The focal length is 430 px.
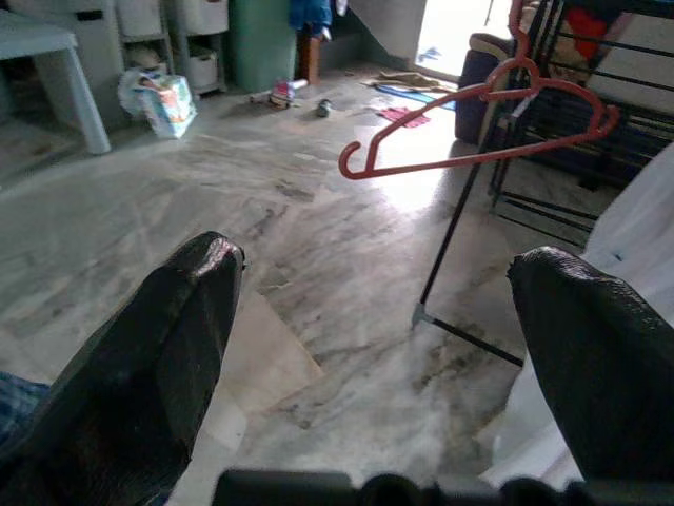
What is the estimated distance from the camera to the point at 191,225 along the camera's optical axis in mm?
1380

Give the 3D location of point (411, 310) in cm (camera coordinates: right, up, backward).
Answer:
(19.9, -16.5, -116.8)

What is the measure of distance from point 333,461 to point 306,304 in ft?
1.38

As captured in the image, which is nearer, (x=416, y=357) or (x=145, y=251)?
(x=416, y=357)

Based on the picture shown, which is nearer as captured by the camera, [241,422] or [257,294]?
[241,422]

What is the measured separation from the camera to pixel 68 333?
3.323 feet

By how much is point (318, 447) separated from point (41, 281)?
85.4cm

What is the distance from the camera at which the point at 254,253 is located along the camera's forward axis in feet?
4.25

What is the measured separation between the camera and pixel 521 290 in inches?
3.92

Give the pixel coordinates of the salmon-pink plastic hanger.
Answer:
(479, 131)

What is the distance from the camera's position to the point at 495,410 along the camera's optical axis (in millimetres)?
950

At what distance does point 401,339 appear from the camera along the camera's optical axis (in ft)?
3.55

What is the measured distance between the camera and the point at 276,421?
0.89m

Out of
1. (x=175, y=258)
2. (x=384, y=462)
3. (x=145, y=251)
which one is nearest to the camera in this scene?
(x=175, y=258)

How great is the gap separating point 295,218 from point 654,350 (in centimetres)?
141.0

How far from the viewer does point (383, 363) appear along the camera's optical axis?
102.3 cm

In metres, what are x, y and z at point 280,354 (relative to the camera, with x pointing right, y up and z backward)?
(-0.136, -0.249, -1.019)
